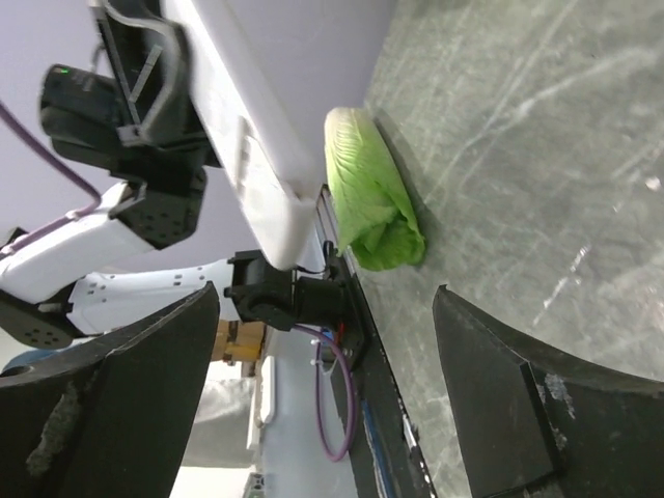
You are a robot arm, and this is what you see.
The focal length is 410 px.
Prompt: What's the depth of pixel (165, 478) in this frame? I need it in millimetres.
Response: It's 106 millimetres away.

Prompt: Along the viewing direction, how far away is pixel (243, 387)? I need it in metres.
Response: Pixel (243, 387) sits about 0.994 metres away.

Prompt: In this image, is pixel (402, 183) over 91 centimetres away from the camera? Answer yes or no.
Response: No

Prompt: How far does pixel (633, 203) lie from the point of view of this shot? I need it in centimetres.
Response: Approximately 20.5 centimetres.

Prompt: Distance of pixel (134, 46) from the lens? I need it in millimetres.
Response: Roughly 230 millimetres from the viewpoint.

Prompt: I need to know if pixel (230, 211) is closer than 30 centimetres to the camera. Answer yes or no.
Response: No

